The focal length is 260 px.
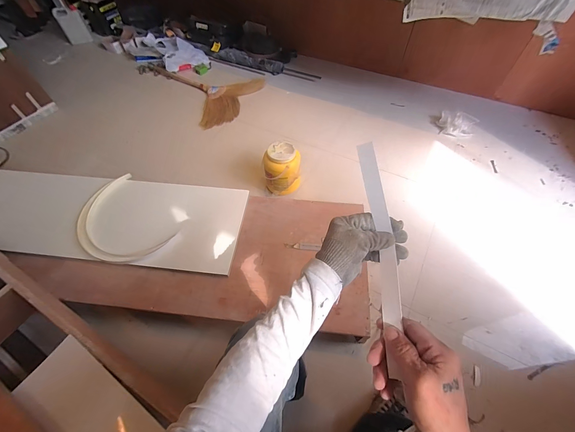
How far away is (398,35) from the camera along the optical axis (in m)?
1.519

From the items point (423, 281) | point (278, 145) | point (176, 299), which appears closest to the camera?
point (176, 299)

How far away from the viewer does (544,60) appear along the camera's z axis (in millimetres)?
1266

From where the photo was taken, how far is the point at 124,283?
2.840ft

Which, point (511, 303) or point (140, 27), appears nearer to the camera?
point (511, 303)

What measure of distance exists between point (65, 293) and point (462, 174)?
1.717 m

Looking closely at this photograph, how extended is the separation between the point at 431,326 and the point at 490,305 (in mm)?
237

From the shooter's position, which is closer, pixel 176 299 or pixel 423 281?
pixel 176 299

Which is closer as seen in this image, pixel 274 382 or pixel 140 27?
pixel 274 382

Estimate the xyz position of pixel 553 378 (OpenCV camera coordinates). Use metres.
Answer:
(0.839, 0.510, 0.817)

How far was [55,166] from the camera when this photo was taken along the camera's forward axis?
1.691 m

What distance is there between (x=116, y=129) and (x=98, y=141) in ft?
0.614

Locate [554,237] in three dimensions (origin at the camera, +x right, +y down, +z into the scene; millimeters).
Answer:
(1164, 96, 1131)

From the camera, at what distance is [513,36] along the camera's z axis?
1.247 meters

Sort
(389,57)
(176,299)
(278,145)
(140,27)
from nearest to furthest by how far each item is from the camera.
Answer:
(176,299)
(278,145)
(389,57)
(140,27)

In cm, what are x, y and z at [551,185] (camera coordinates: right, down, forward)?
(123.1, -14.1, 120.9)

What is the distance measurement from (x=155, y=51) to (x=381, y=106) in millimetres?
1607

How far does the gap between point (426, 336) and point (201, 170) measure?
144.5 cm

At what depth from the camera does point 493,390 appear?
767mm

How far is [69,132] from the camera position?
1675 millimetres

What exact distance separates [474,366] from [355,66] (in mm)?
1878

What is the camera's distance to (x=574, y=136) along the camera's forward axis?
1.383m

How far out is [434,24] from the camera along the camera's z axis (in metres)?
1.375
